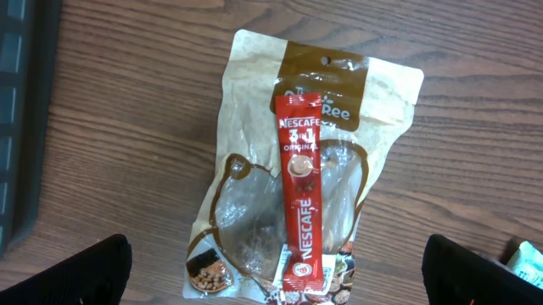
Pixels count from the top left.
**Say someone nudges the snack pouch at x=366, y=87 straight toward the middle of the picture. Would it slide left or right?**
Left

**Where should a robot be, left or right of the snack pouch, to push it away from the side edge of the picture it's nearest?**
Right

